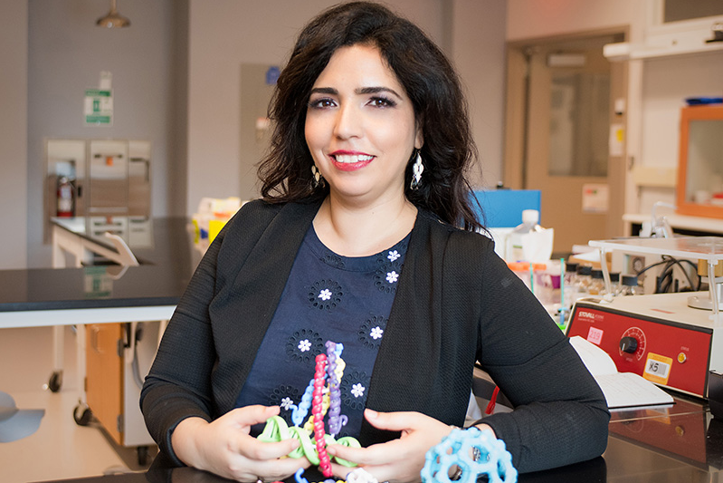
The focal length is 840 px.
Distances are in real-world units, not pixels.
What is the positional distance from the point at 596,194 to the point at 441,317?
5553 millimetres

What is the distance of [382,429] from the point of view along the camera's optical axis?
3.86 ft

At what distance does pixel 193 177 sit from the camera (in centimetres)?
678

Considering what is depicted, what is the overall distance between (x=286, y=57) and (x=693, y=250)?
0.93m

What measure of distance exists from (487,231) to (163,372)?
61 centimetres

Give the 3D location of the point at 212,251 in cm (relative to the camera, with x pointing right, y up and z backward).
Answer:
(-26, -2, -147)

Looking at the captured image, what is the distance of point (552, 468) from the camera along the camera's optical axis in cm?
122

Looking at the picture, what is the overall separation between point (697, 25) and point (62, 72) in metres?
4.77

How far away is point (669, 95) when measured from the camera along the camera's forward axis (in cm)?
577

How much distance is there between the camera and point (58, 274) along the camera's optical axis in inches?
121

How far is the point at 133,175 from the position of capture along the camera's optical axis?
707cm

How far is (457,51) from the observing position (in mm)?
7179

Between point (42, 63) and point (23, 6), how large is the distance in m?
0.54

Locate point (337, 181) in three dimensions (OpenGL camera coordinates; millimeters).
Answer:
(-38, 95, -1344)

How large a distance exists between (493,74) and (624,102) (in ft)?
5.17

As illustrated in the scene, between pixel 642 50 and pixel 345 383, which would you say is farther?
pixel 642 50

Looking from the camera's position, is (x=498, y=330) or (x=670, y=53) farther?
(x=670, y=53)

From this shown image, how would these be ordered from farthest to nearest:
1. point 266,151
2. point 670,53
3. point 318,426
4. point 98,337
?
point 670,53
point 98,337
point 266,151
point 318,426

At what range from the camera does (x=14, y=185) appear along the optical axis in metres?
6.42

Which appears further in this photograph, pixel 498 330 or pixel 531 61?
pixel 531 61

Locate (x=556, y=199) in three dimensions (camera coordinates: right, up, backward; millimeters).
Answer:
(1597, 342, -6985)

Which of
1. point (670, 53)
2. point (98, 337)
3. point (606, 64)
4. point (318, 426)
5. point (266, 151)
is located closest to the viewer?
point (318, 426)

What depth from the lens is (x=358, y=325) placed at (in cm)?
134
